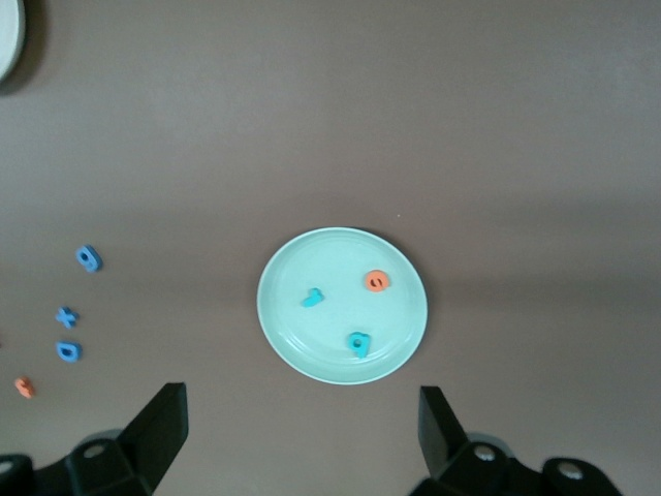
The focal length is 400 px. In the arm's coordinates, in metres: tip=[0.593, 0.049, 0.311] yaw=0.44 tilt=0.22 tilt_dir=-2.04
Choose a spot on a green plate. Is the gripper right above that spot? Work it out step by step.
Green plate: at (284, 330)
Where the gripper would land: (366, 238)
Error right in the picture ≈ -0.103 m
Error up in the picture ≈ -0.125 m
Picture right, in the arm's axes = (cos(yaw), sin(yaw)) = (cos(0.44), sin(0.44)) = (0.905, 0.426)
Picture up, in the arm's axes = (-sin(yaw), cos(yaw)) = (-0.426, 0.905)
Move = error right × picture right + error up × picture up = -0.103 × (0.905, 0.426) + (-0.125) × (-0.426, 0.905) = (-0.040, -0.157) m
New position = tip + move = (0.593, 0.049) + (-0.040, -0.157) = (0.553, -0.108) m
Length of the move = √((-0.040)² + (-0.157)²) = 0.162 m
Lined up (within 0.02 m)? 0.162 ≥ 0.02, so no
